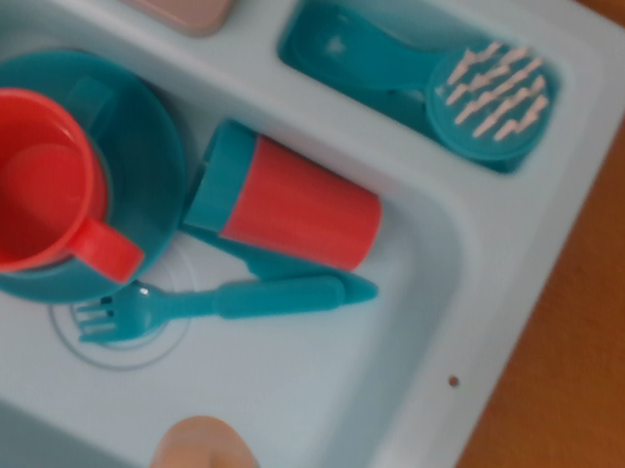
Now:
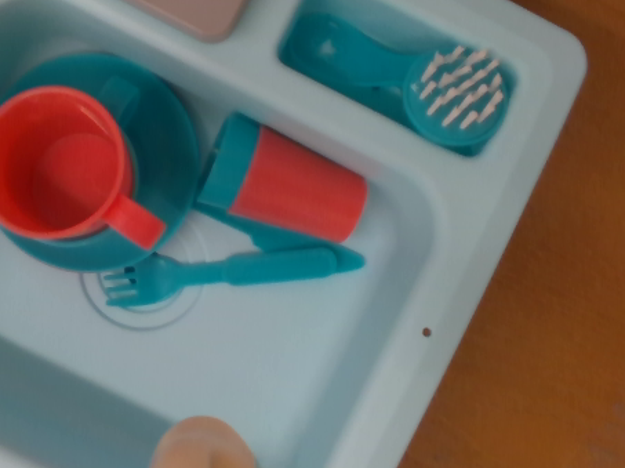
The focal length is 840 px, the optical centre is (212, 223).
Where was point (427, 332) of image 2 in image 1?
[454, 380]
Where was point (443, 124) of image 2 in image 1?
[474, 135]
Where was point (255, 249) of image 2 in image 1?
[252, 277]
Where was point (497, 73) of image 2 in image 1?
[539, 75]
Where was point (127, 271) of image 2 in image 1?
[104, 302]
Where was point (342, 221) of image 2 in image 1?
[353, 246]
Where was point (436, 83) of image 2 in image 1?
[466, 86]
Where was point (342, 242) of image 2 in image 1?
[352, 270]
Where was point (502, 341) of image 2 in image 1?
[534, 380]
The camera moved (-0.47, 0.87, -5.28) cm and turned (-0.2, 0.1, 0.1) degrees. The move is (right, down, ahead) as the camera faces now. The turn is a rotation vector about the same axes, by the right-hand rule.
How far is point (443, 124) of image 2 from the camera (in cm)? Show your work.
In image 1: (474, 135)
Lens distortion: small
Corrected for the turn = (474, 135) rotated by (0.2, -0.1, -0.1) degrees = (472, 132)
Shift in x = 472 − 443 = 29 px
Pixels from centre = 472 − 212 = 260 px
Depth = (focal length × move right − pixels from centre × move ahead) ÷ shift = (840 × (-0.47) − 260 × (-5.28)) ÷ 29 = (-394.8 − (-1372.8)) ÷ 29 = 978 ÷ 29 = 33.7 cm
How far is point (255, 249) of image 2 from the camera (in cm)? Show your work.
In image 1: (252, 277)
Lens distortion: small
Corrected for the turn = (252, 277) rotated by (0.2, -0.1, -0.1) degrees = (251, 274)
Shift in y = 274 − 249 = 25 px
Pixels from centre = 274 − 223 = 51 px
Depth = (focal length × move down − pixels from centre × move ahead) ÷ shift = (840 × 0.87 − 51 × (-5.28)) ÷ 25 = (730.8 − (-269.28)) ÷ 25 = 1000.08 ÷ 25 = 40.0 cm
